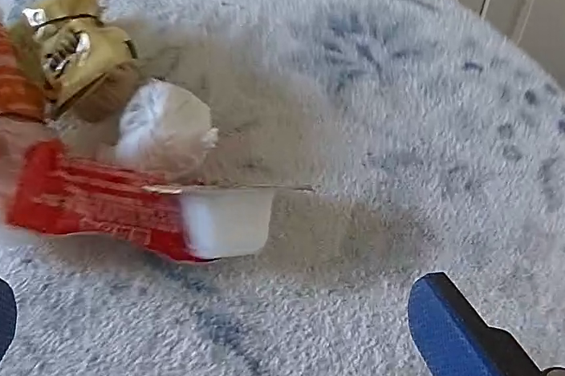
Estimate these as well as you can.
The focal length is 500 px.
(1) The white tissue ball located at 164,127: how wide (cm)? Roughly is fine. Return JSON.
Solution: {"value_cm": 4}
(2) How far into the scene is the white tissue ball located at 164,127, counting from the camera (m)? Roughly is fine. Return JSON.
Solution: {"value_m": 0.17}
